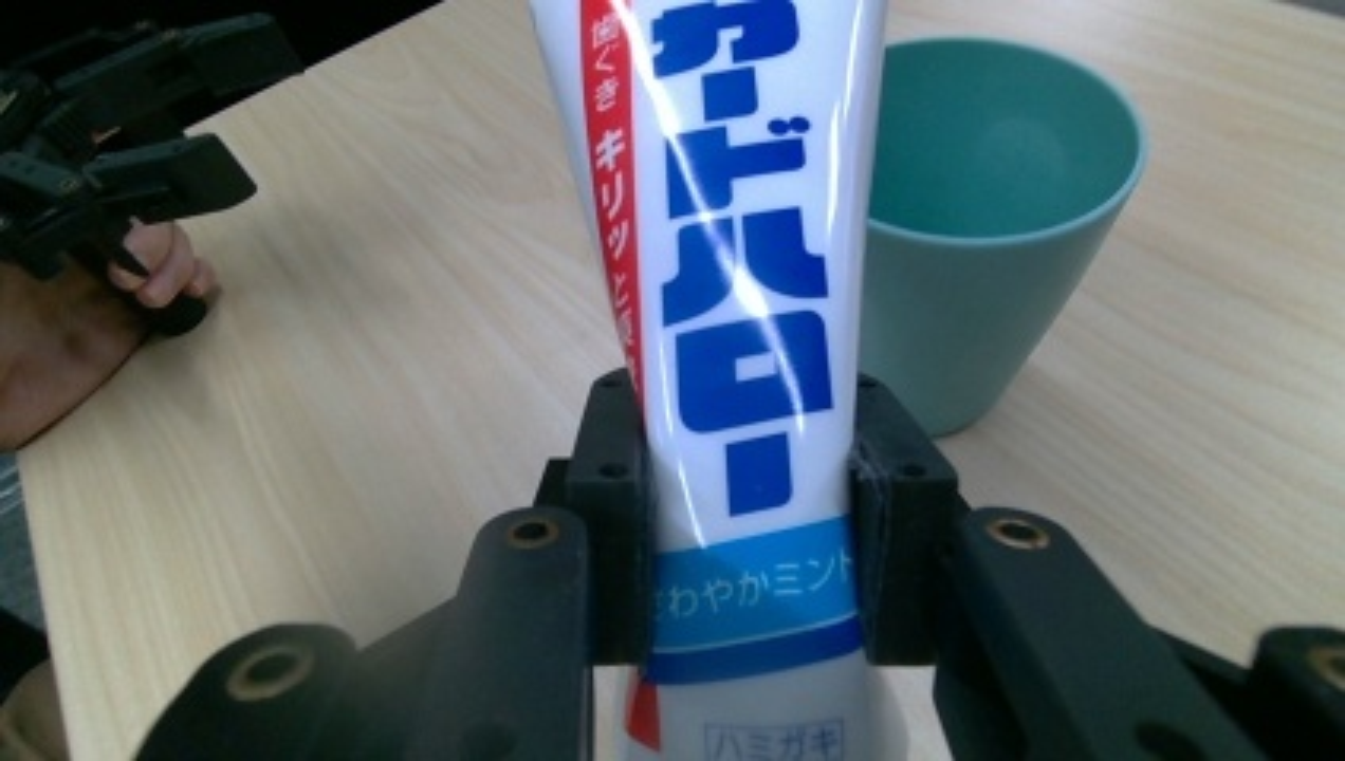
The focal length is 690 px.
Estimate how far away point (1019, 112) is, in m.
0.202
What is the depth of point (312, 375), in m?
0.295
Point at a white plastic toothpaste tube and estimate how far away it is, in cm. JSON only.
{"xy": [715, 90], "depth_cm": 8.3}
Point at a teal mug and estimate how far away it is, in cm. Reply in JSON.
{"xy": [1010, 134], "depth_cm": 20.7}
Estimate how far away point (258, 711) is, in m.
0.052
